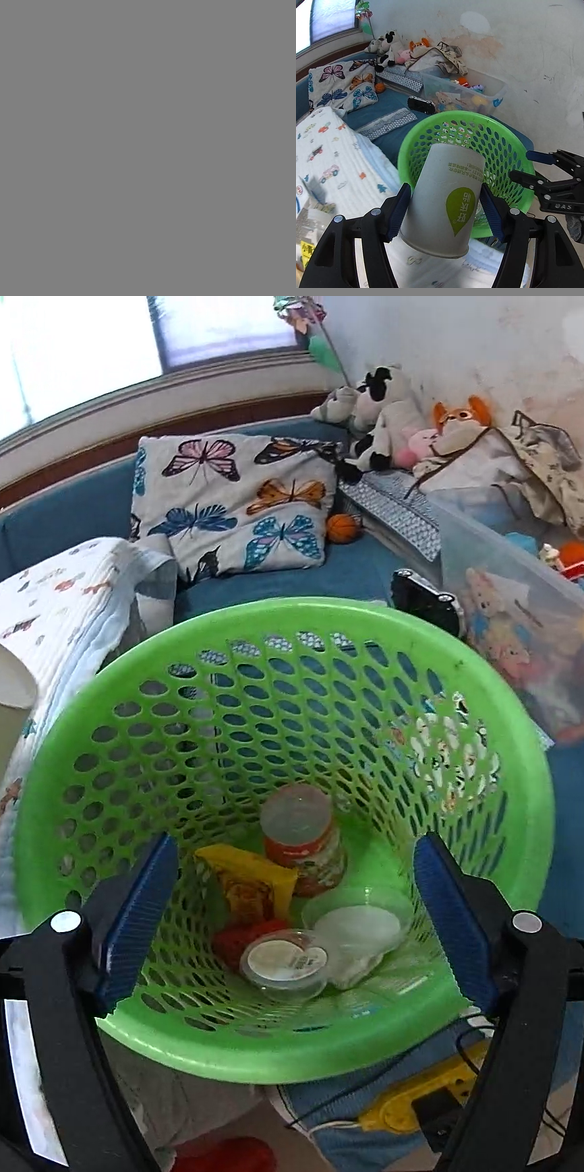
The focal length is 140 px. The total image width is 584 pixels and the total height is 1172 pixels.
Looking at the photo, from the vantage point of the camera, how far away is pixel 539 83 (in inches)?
21.72

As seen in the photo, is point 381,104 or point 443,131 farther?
point 381,104

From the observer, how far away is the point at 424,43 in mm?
817

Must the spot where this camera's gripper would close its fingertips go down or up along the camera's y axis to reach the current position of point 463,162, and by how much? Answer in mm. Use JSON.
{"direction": "up", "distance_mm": 28}

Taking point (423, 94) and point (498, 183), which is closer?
point (498, 183)

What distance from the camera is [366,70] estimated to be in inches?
34.14

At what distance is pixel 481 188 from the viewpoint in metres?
0.106

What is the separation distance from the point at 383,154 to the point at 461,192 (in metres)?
0.187

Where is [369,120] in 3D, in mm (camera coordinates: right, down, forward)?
(-436, -149, 754)

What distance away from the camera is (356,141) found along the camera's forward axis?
0.804ft

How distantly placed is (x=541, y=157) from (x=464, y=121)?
197 millimetres

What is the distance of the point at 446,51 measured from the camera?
0.723m

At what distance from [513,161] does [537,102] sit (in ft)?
1.924

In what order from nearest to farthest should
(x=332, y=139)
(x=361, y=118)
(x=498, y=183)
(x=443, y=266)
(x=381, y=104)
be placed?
(x=443, y=266), (x=332, y=139), (x=498, y=183), (x=361, y=118), (x=381, y=104)

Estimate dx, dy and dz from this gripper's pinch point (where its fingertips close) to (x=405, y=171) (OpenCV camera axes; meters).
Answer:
(-0.057, 0.000, 0.073)

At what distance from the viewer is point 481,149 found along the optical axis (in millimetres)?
369

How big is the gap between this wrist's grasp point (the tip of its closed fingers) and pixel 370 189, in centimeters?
12.6

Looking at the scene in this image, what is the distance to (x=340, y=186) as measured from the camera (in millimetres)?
177

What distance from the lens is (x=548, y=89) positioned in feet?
1.741

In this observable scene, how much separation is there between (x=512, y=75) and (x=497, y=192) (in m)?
0.668

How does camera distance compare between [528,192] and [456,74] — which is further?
[456,74]

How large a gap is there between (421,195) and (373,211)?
0.120 ft

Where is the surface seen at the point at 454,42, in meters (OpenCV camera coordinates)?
(0.090, -0.672, 0.714)

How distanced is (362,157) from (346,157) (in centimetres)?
3.6

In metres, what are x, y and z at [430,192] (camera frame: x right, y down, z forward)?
(-0.006, 0.033, 0.089)

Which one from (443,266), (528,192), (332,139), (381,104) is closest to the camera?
(443,266)

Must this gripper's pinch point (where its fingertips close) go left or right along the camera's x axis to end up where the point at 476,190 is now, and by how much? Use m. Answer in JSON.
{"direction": "right", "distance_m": 0.023}
